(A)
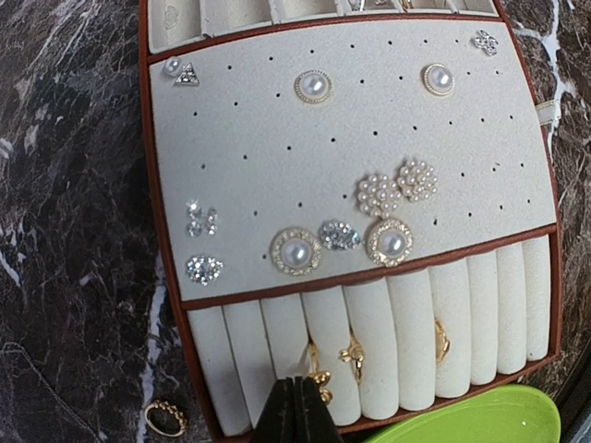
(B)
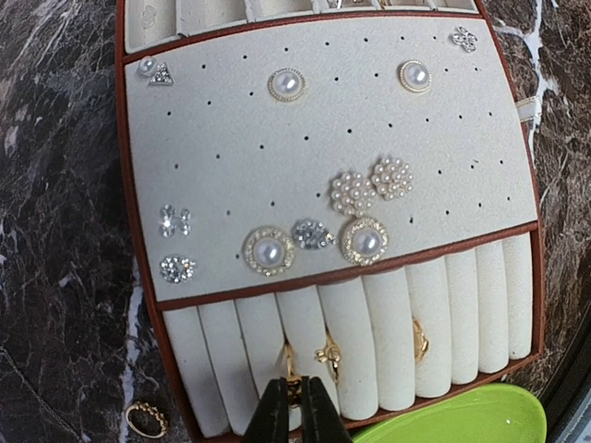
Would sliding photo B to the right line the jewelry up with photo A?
yes

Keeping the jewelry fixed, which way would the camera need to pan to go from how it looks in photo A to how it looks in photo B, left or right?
right

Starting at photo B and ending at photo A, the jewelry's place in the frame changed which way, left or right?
right

